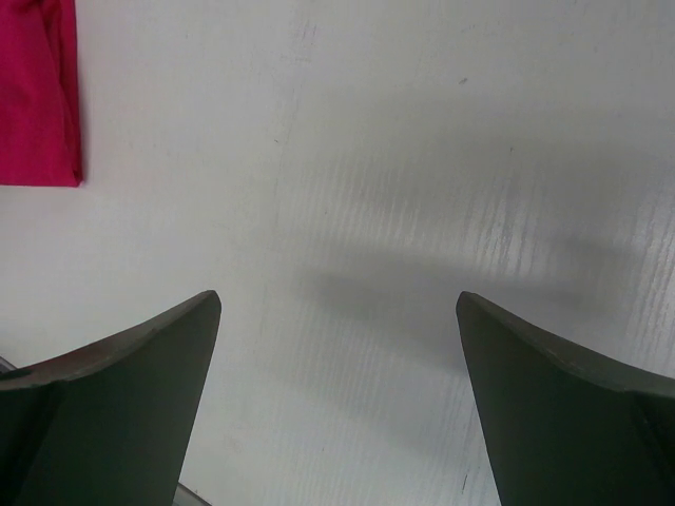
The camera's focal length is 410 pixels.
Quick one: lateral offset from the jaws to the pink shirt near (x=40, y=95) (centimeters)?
left by 21.1 cm

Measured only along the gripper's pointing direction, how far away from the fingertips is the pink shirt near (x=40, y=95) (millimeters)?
192 mm

